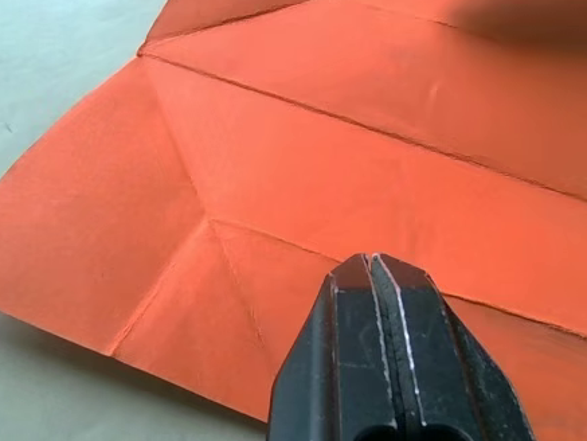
Is the point at <44, 379> more in the foreground than the point at <212, 10>? (Y/N)
=> Y
What is the distance between the camera and the point at <83, 289>, in cm?
=> 9.8 centimeters
Camera distance of the point at <65, 239>, in cm?
=> 10.3 centimeters
What depth would a depth sensor at the camera report for the point at <544, 335>, in cm?
=> 9.5 centimeters
